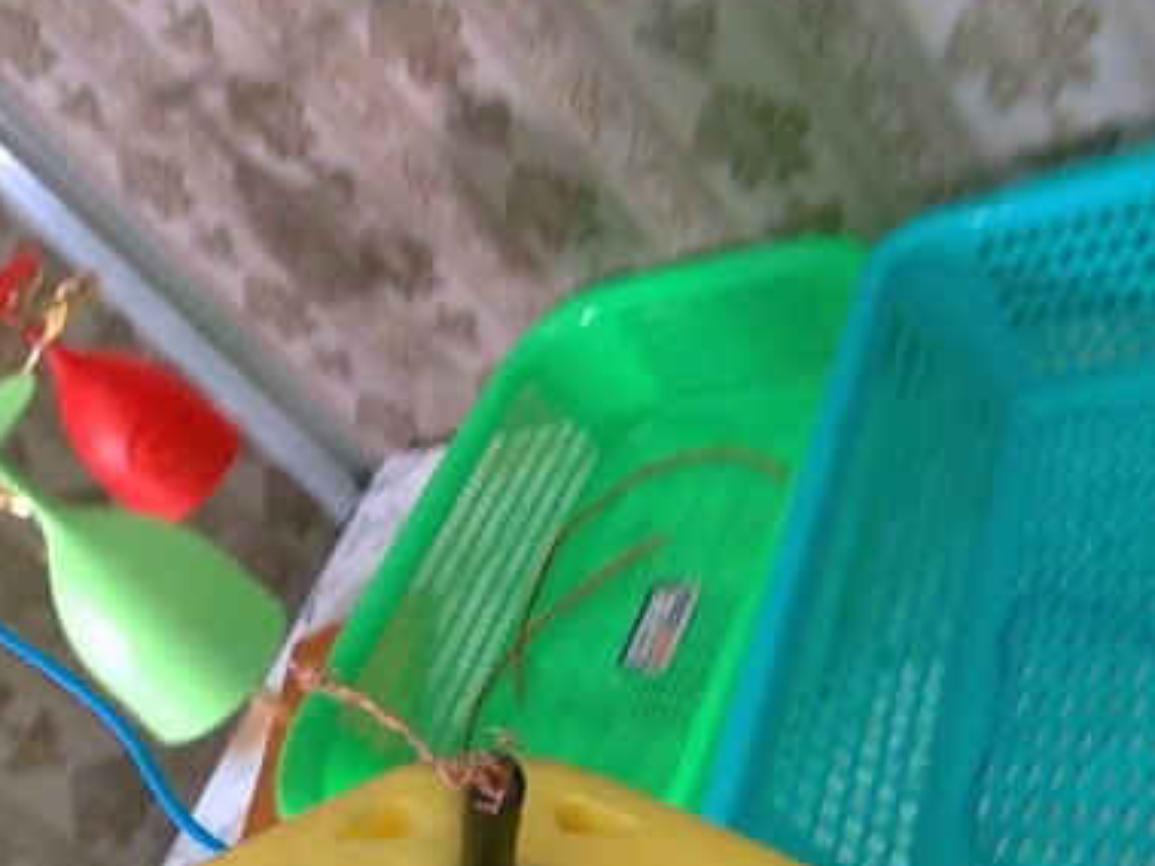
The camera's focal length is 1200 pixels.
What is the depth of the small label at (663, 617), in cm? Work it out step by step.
Real span ≈ 5.3 cm
Endpoints: (641, 671), (678, 583)
Apparent span = √((678 − 641)² + (671 − 583)²) = 95 px
Distance = focal length × real span ÷ apparent span = 1200 × 5.3 ÷ 95 = 66.9 cm
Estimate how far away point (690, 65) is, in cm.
61.4
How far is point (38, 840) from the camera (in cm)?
81.9
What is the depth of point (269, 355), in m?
0.97
